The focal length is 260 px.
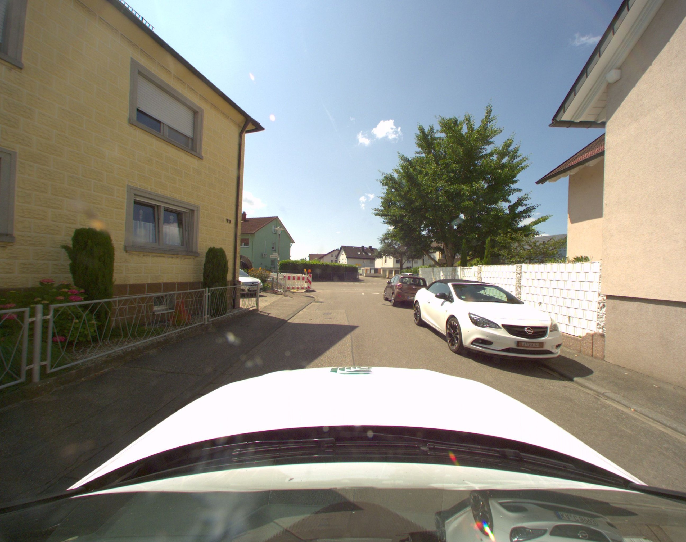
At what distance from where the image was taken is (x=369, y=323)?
294 inches

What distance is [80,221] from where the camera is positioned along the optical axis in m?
5.08

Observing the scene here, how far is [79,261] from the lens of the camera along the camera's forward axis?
4600mm

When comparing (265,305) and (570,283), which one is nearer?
(570,283)

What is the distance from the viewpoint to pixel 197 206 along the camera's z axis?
298 inches

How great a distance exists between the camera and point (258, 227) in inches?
1488

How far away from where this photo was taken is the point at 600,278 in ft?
16.3

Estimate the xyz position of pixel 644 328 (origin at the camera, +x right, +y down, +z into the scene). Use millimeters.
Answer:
(4912, 972, 4252)

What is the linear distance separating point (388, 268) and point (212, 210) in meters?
60.1

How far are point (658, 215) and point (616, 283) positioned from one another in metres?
1.24

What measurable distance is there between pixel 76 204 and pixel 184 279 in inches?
111

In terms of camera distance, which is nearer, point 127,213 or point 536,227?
point 127,213

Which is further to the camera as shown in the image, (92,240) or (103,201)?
(103,201)

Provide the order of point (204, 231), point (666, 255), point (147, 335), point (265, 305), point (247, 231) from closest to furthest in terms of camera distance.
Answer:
point (666, 255), point (147, 335), point (204, 231), point (265, 305), point (247, 231)

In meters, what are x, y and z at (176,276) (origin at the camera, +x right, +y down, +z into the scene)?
(-4.71, 0.20, 7.05)

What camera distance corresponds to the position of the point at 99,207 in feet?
17.5

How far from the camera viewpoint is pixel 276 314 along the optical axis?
857 cm

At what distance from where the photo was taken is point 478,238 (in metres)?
13.2

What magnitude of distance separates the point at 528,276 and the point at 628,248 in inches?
109

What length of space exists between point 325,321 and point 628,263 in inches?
263

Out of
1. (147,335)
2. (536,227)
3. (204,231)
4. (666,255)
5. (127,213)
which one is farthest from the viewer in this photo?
(536,227)

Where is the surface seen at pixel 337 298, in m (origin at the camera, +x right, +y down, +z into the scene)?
(-0.56, 1.65, 14.71)

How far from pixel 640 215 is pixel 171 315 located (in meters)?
10.3
